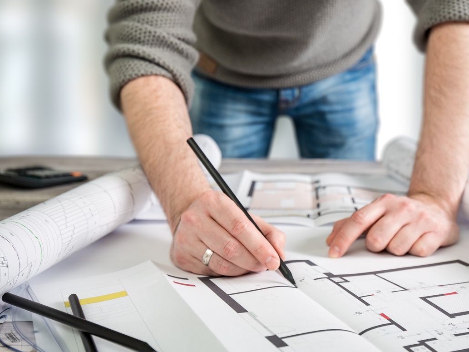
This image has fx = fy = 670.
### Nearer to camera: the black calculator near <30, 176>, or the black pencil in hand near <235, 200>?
The black pencil in hand.

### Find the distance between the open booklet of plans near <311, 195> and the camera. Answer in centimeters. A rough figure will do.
About 86 centimeters.

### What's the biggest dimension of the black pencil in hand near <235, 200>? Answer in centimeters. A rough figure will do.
About 18 centimeters.

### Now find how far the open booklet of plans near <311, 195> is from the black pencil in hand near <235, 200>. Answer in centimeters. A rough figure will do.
About 23 centimeters.

